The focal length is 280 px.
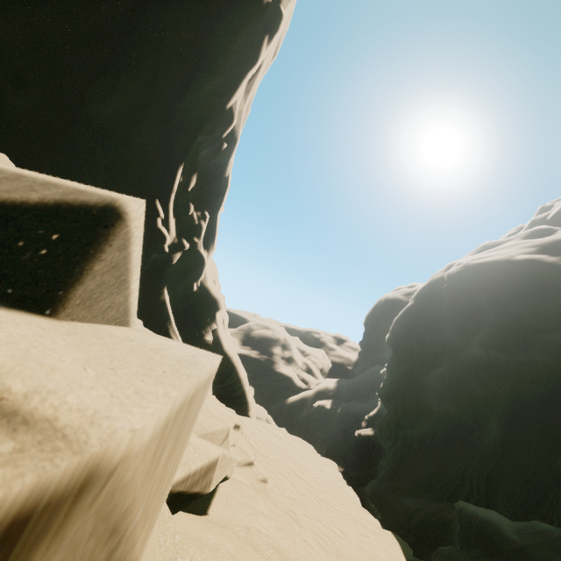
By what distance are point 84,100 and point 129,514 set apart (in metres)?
12.4

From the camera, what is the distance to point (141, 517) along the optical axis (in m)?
0.42

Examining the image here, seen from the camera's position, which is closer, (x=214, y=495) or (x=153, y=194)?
(x=214, y=495)

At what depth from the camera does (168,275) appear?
1720cm

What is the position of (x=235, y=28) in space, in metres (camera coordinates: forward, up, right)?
(10.45, 9.38, -1.68)

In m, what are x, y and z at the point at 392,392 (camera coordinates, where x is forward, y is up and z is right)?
(37.47, -14.93, 14.93)

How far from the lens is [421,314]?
124ft

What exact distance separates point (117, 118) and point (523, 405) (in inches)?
1219

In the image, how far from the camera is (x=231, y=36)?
10602 mm

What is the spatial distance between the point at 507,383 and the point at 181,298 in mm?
26917

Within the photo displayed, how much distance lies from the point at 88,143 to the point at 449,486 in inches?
1298

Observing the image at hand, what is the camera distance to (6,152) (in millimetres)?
8531

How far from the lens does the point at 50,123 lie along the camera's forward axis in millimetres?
8875

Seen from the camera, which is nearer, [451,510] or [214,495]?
[214,495]

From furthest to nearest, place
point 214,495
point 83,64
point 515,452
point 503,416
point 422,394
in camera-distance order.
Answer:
point 422,394
point 503,416
point 515,452
point 83,64
point 214,495

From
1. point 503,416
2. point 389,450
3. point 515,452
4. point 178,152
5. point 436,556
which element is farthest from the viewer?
point 389,450

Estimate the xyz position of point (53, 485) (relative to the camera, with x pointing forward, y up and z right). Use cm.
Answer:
(22, -16, -18)

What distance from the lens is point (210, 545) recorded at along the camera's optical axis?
1.81 metres

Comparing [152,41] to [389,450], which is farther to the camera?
[389,450]

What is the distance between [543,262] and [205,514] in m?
33.2

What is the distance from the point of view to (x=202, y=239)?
17.8m

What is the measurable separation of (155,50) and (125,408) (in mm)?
12685

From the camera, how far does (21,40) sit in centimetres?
750
